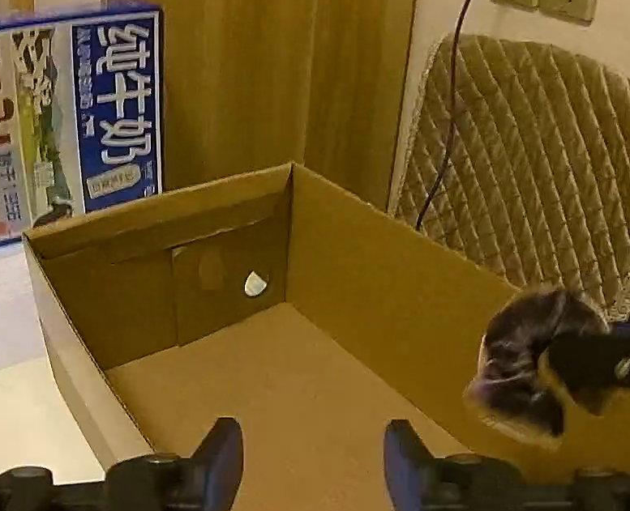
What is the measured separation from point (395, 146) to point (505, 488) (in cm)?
96.1

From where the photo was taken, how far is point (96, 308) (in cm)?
40.0

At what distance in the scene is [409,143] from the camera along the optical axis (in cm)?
93.3

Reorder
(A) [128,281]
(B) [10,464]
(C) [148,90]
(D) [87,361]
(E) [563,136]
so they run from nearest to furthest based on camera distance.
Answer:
(D) [87,361]
(B) [10,464]
(A) [128,281]
(C) [148,90]
(E) [563,136]

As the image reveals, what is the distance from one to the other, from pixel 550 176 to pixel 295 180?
41.9 centimetres

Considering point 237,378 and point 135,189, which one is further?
point 135,189

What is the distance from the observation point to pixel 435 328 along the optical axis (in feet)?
1.27

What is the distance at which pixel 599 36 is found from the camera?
0.69 metres

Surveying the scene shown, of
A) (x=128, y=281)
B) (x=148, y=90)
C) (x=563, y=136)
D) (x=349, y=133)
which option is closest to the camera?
(x=128, y=281)

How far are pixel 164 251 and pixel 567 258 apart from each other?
52.7 cm

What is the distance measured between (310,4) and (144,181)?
355 millimetres

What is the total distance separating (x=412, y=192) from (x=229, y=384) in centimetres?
55.8

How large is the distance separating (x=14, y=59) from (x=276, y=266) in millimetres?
313

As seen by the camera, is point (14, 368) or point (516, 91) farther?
point (516, 91)

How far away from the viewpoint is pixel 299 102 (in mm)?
855

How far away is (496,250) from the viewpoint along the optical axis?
32.17 inches

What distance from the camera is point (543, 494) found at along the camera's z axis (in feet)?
0.29

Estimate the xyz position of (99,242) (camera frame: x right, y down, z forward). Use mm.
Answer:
(-141, -9, 380)

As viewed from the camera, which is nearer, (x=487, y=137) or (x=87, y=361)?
(x=87, y=361)

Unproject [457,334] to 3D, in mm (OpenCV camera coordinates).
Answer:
(89, 49, 371)

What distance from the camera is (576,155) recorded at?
2.289 feet

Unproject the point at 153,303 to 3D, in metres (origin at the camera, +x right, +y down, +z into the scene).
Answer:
(-0.117, 0.034, 0.430)

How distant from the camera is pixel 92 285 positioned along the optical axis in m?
0.39
